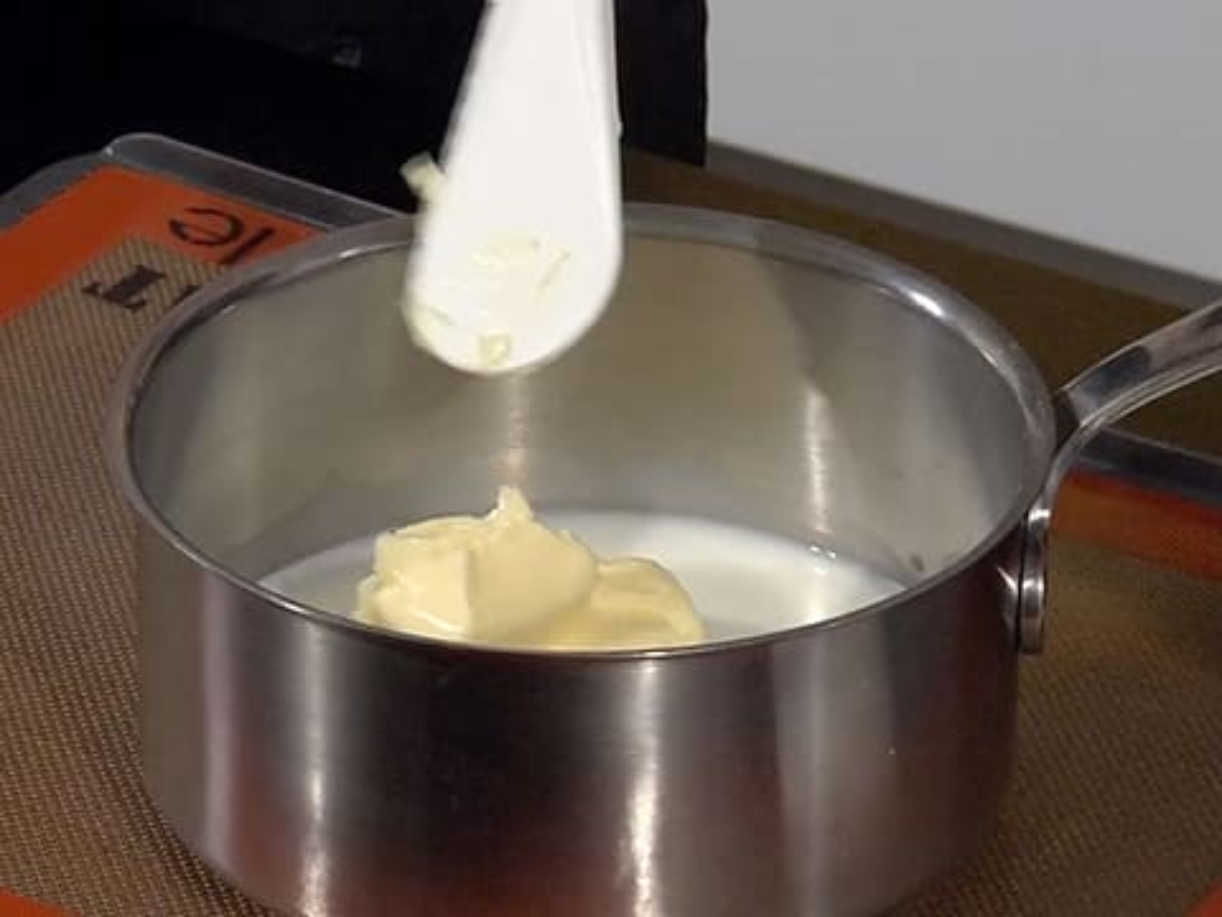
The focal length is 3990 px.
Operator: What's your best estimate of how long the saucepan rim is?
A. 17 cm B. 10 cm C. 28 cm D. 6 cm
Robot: A. 17 cm
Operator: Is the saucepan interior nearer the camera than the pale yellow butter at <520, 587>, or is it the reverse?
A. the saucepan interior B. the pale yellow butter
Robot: B. the pale yellow butter
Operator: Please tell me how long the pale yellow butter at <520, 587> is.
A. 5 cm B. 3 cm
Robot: A. 5 cm
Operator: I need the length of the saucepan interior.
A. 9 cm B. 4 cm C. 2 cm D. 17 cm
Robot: D. 17 cm
